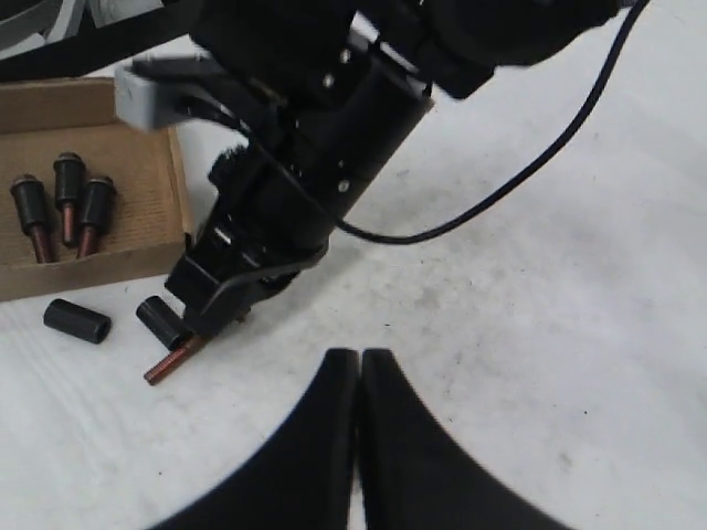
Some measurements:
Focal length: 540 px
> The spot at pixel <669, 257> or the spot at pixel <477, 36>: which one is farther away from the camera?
The spot at pixel <669, 257>.
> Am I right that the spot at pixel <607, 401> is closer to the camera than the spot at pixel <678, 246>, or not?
Yes.
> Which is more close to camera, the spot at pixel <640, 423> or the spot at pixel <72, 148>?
The spot at pixel <640, 423>.
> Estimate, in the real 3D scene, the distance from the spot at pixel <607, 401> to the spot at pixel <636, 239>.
Roughly 15.7 centimeters.
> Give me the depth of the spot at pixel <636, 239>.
Roughly 45.7 centimeters.
